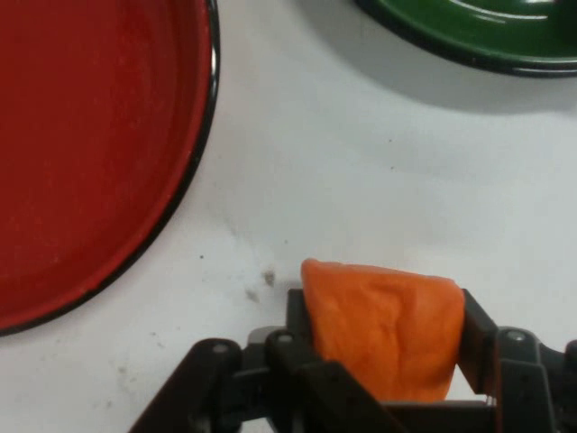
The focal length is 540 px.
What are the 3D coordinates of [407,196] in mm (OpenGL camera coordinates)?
(51, 8, -234)

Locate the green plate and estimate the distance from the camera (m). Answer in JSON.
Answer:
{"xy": [470, 31], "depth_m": 0.221}

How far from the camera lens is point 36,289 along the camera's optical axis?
0.249 meters

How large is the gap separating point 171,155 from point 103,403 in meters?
0.118

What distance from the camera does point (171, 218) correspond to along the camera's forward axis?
24.7 centimetres

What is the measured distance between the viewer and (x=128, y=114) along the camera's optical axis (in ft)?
0.804

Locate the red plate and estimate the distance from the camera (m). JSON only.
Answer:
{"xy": [90, 152], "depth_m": 0.248}

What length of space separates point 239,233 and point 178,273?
0.033m

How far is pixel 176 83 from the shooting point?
0.240m

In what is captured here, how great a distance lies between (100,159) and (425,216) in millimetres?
146

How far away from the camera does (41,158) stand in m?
0.250

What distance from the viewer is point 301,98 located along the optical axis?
239 mm

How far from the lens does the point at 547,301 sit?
227 millimetres

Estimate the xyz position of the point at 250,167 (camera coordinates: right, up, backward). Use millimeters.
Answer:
(-17, 22, -242)

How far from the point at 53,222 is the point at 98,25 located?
9.0 cm

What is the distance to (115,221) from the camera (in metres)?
0.245
